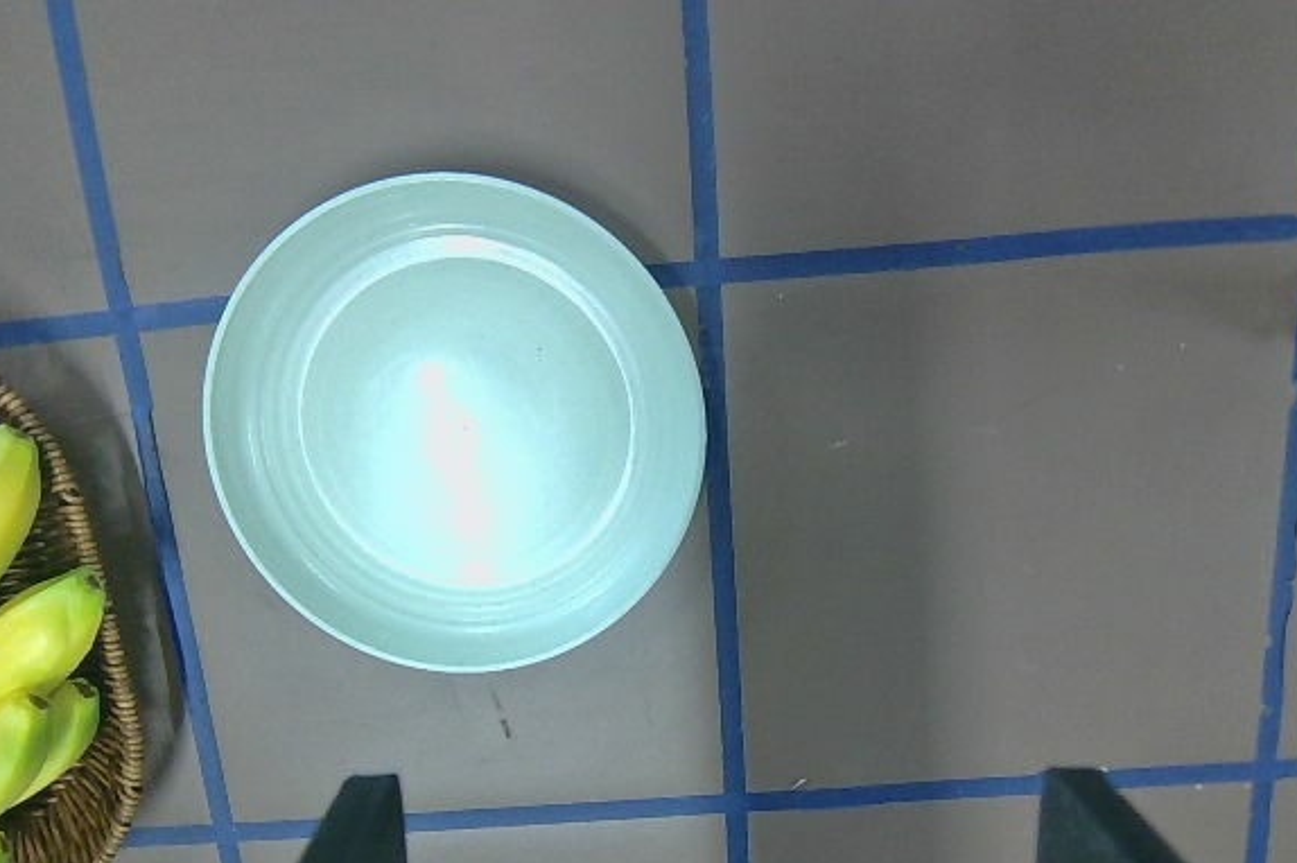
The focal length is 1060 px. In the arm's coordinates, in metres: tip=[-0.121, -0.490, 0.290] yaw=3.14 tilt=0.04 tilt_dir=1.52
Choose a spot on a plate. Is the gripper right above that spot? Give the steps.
Plate: at (457, 419)
Where the gripper would land: (689, 471)
Gap right in the image ≈ -0.093 m
Gap up in the image ≈ 0.020 m
Image right, in the arm's axes = (cos(yaw), sin(yaw)) = (cos(3.14), sin(3.14)) = (-1.000, 0.002)
Image up, in the arm's axes = (-sin(yaw), cos(yaw)) = (-0.002, -1.000)
Move = gap right * image right + gap up * image up = -0.093 * (-1.000, 0.002) + 0.020 * (-0.002, -1.000) = (0.093, -0.020) m
Goal = tip + move = (-0.121, -0.490) + (0.093, -0.020) = (-0.028, -0.510) m
Length of the move = sqrt(0.093^2 + (-0.020)^2) = 0.095 m
Lined up (within 0.02 m)? 0.095 >= 0.02, so no
